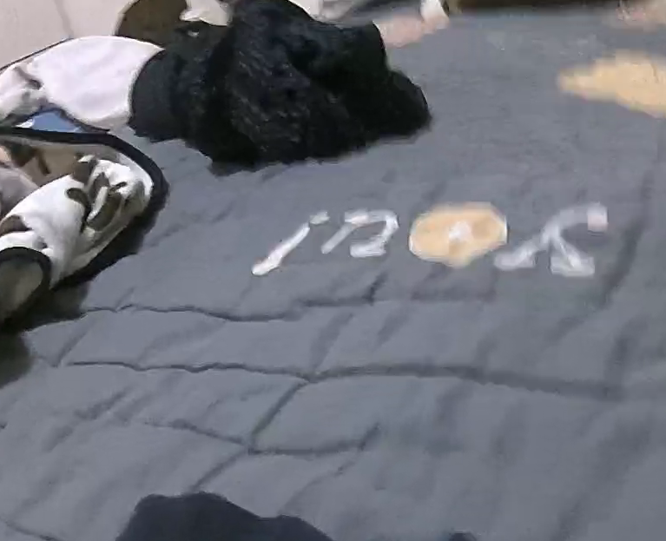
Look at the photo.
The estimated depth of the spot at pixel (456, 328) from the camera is 29 centimeters.
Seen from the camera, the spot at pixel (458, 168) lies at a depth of 46 centimeters.
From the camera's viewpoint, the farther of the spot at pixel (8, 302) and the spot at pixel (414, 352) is the spot at pixel (8, 302).
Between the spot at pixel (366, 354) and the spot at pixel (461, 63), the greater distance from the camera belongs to the spot at pixel (461, 63).
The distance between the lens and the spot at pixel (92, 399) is 31 centimeters.
